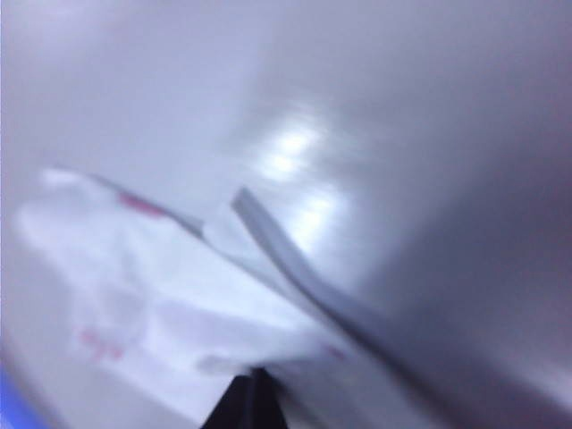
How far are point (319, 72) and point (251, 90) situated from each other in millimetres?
15

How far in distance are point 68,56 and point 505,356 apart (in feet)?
0.386

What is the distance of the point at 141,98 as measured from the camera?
9.4 cm

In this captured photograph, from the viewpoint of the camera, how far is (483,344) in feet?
0.263

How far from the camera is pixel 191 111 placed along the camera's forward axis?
0.090 meters

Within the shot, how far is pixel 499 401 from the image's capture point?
82mm

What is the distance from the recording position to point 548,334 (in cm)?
7.4

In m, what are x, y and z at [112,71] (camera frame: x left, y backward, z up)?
(0.042, -0.095, 0.033)

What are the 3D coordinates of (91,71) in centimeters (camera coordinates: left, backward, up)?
(4.8, -9.8, 3.4)

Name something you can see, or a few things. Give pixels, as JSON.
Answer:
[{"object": "crumpled wet wipes", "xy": [151, 287]}, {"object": "bare table", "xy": [401, 108]}]

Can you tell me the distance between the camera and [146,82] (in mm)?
92

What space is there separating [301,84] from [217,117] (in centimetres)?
2.1

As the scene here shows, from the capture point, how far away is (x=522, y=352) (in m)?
0.077

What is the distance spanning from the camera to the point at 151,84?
92mm

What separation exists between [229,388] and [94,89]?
0.251 ft
